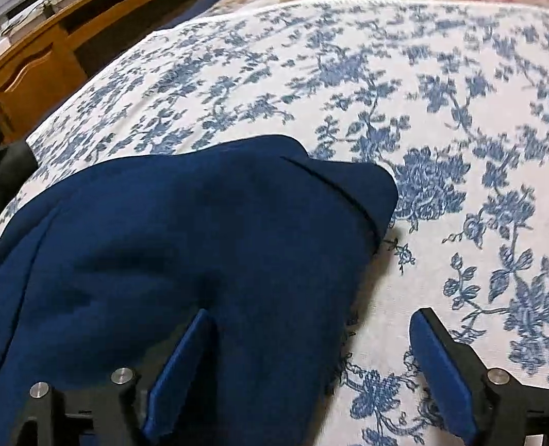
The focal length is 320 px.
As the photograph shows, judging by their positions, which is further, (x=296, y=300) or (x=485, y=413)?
(x=296, y=300)

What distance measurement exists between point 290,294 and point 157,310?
5.1 cm

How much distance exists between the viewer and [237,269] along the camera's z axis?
4.84 inches

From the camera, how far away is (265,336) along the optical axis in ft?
0.376

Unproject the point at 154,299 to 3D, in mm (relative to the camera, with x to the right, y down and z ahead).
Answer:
(-44, 27, 109)

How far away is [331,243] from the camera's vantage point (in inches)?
5.23

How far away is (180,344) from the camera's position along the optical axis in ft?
0.313

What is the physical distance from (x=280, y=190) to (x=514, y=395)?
0.382ft

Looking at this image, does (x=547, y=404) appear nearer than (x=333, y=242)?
Yes

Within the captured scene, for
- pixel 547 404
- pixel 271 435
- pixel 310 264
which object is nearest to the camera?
pixel 547 404

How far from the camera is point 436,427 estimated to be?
96 mm

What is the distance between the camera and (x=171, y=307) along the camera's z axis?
111 millimetres

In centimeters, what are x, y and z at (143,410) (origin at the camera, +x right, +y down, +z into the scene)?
(-3.3, 4.4, 6.4)

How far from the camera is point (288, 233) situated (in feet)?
0.434

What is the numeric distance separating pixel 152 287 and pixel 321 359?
0.224 ft

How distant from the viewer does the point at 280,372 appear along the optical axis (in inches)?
4.32

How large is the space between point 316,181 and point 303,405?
0.311ft

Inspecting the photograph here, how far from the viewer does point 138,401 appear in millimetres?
66

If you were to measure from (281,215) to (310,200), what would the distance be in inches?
0.60

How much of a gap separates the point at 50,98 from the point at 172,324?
1.436m

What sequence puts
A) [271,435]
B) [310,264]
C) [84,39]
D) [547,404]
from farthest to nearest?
[84,39] > [310,264] > [271,435] > [547,404]

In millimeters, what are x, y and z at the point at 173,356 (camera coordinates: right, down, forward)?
(-31, 40, 89)

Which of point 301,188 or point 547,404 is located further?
point 301,188
